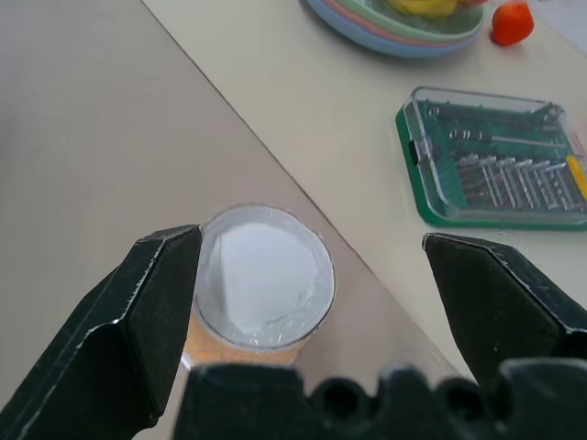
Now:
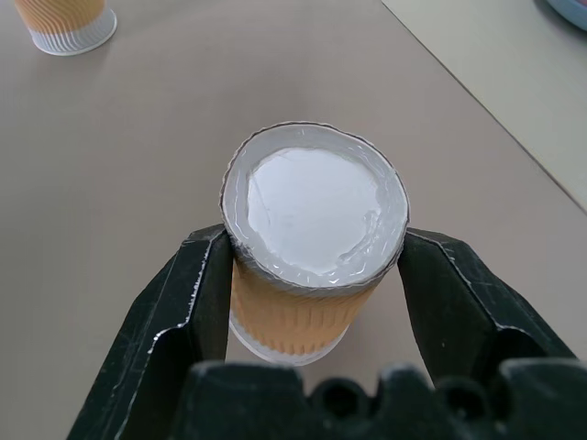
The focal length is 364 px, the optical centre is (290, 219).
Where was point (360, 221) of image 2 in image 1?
moved
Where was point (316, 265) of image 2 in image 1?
moved
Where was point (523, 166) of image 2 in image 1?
[264, 180]
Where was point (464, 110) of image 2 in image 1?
[208, 120]
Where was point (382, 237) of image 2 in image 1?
moved
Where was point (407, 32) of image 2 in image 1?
[153, 27]
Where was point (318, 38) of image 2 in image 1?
[32, 29]
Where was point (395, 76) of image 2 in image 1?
[131, 81]
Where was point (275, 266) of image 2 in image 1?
moved
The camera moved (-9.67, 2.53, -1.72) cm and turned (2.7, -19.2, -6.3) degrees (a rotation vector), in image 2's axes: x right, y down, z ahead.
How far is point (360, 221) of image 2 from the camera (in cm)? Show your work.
Match in image 1: it moved, so can't triangulate
Depth by eye ≈ 9.5 cm
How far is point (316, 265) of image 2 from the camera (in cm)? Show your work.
Match in image 1: it moved, so can't triangulate
Depth by eye ≈ 8.9 cm
